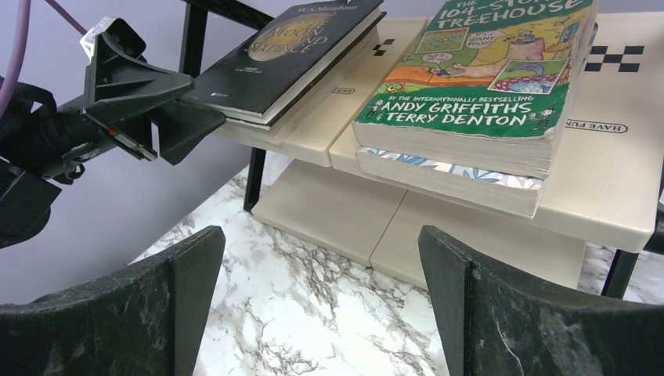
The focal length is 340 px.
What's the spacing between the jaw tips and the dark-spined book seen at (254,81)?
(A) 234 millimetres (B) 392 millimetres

A

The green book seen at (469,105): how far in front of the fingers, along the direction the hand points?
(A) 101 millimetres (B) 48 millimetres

A

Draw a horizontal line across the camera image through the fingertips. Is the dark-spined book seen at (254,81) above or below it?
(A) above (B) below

A

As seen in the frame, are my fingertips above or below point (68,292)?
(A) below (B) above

B

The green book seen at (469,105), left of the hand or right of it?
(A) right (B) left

A

